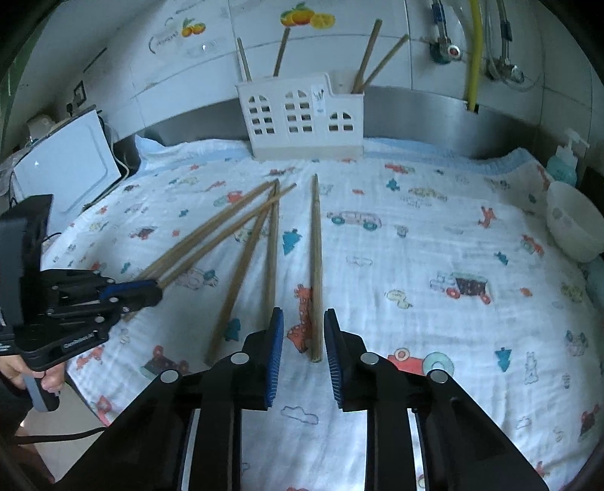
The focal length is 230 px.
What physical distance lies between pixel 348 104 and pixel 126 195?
475mm

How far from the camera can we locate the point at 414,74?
287mm

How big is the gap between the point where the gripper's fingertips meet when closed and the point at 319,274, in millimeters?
59

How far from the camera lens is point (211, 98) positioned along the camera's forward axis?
1.312ft

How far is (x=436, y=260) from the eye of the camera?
179 mm

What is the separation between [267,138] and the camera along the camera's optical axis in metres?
0.342

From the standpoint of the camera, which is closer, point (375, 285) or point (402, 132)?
point (375, 285)

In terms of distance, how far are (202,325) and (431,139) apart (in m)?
0.462

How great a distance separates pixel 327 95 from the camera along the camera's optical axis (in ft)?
0.883

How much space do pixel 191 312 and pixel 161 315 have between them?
0.032 m

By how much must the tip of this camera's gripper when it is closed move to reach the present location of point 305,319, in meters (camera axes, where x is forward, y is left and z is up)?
(0.029, -0.002, -0.007)

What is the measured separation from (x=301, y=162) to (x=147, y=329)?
0.306 metres

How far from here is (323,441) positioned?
0.322ft

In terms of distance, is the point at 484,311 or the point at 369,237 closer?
the point at 484,311

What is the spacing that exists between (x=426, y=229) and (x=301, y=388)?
0.184 meters

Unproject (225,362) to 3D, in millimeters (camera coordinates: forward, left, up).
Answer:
(74, 27, -38)

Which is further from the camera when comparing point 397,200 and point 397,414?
point 397,200

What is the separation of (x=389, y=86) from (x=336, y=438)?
49.0 cm

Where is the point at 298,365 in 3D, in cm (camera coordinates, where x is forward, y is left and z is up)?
(13.5, 0.2, -6.8)

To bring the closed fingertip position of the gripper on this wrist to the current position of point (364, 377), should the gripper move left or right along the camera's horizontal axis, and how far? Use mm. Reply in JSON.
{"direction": "right", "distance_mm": 20}

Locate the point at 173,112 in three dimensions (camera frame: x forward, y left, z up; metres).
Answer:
(0.429, 0.314, 0.357)

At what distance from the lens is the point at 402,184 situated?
0.270 m

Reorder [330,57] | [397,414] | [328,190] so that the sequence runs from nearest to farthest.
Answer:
[397,414] < [328,190] < [330,57]

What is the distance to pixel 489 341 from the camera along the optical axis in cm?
11.8

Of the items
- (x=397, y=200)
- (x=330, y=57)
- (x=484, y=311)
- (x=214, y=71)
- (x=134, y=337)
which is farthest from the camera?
(x=214, y=71)

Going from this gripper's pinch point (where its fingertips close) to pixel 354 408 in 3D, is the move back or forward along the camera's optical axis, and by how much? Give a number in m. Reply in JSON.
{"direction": "back", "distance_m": 0.066}

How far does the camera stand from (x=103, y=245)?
268mm
